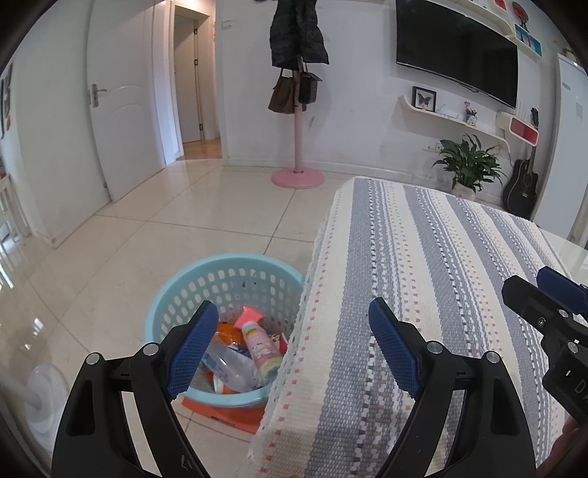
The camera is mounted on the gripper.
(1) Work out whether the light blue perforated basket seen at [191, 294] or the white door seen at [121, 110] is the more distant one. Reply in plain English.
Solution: The white door is further.
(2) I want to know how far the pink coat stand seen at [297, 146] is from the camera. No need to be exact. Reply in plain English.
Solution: That's 1.40 m.
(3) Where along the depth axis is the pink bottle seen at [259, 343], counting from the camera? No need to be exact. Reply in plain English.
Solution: That's 0.35 m.
